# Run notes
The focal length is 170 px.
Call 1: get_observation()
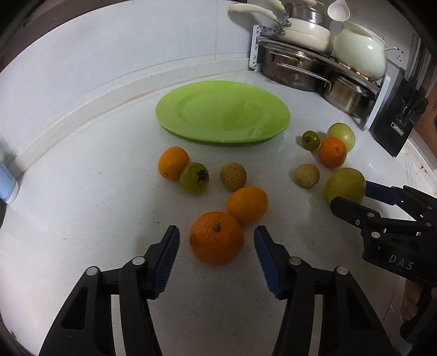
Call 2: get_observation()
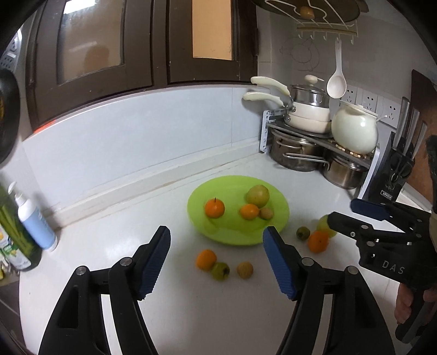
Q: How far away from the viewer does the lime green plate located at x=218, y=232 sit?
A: About 29.8 cm
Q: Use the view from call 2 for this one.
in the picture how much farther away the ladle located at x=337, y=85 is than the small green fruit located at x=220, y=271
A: About 12.7 cm
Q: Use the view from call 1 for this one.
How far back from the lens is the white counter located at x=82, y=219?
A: About 14.3 cm
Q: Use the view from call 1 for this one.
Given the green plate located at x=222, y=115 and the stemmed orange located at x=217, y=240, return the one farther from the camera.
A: The green plate
